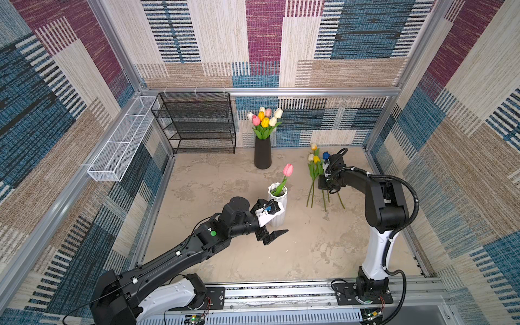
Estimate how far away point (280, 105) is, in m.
1.069
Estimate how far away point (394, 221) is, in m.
0.560
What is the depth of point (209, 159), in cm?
119.1
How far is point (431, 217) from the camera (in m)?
0.821
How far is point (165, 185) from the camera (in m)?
1.092
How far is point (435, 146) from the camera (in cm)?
79.4
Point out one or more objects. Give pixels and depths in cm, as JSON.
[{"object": "cream white tulip", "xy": [278, 112], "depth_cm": 92.8}, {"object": "black cylindrical vase", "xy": [262, 156], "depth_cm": 112.4}, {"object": "white wire mesh basket", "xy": [142, 113], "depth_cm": 91.3}, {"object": "black wire shelf rack", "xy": [194, 123], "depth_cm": 113.1}]
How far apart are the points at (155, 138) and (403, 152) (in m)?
1.261
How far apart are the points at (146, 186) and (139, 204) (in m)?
0.103
